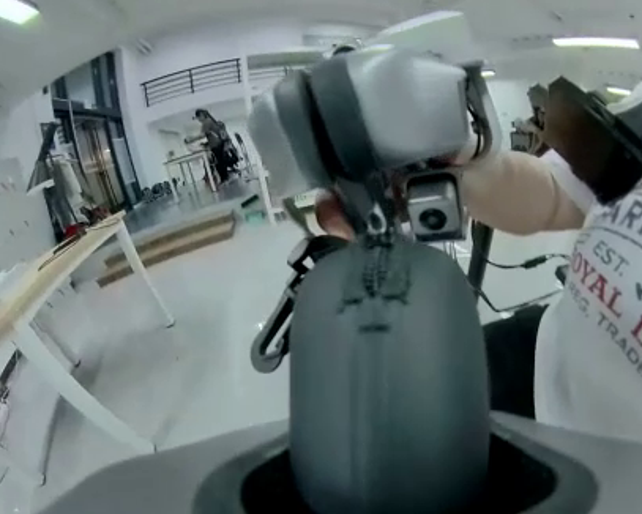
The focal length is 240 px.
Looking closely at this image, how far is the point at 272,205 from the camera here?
2987mm

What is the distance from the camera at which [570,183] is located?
196 millimetres

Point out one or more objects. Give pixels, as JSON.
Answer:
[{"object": "dark grey glasses case", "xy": [388, 398]}, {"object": "metal carabiner", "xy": [272, 339]}]

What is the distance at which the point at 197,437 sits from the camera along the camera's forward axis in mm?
817

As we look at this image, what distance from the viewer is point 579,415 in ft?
0.380

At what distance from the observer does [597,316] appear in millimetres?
121

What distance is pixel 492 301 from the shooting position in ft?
3.506

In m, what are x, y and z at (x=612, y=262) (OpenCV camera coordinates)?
(0.252, -0.008, 0.111)

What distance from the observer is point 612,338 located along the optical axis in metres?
0.098

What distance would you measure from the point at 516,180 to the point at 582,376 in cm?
23.7

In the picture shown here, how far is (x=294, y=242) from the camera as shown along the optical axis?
238.1 cm

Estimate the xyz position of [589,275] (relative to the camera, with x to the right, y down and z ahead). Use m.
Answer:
(0.261, 0.007, 0.140)
